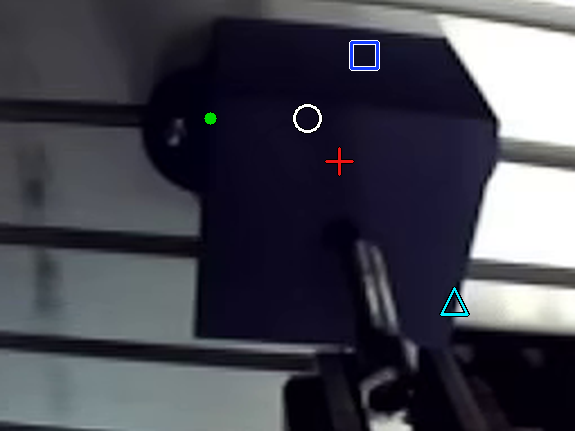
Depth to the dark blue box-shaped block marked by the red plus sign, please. 0.218 m
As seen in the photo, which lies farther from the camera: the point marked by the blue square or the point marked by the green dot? the point marked by the blue square
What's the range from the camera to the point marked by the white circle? 0.213 m
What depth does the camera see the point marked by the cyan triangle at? 0.241 m
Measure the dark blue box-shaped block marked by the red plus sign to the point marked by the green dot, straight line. 0.034 m
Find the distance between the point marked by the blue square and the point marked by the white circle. 0.046 m
